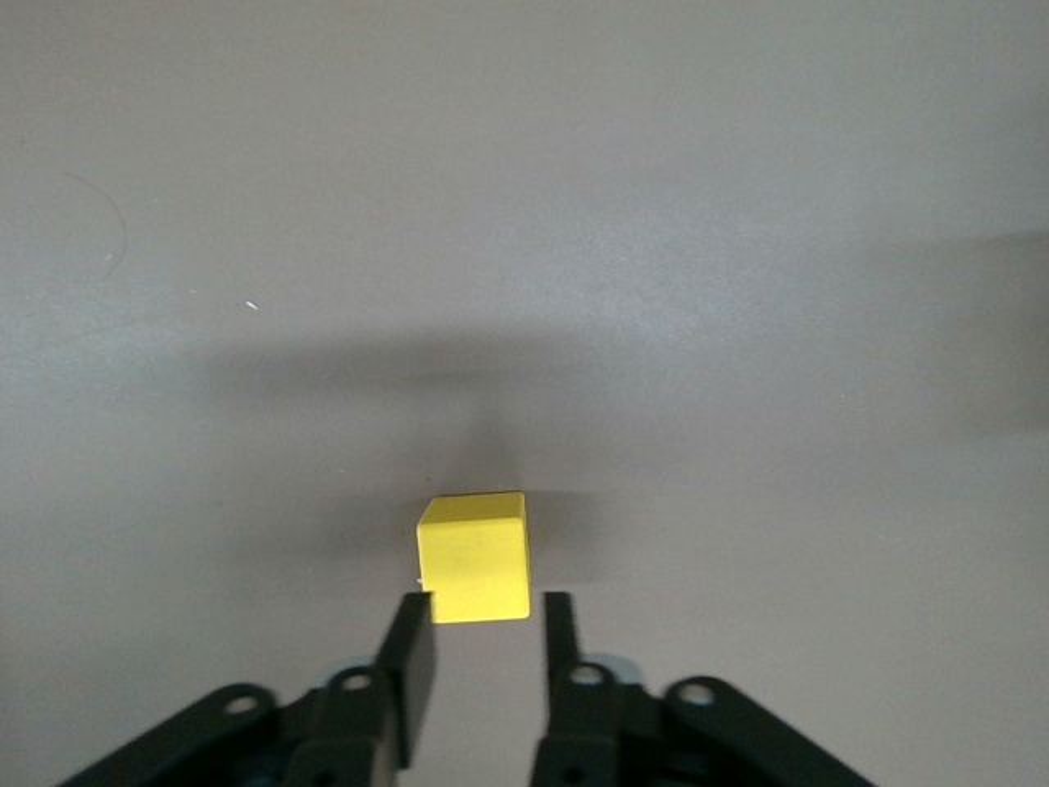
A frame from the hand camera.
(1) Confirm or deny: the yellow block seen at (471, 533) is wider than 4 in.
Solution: No
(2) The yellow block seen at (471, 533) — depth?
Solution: Approx. 11.5 in
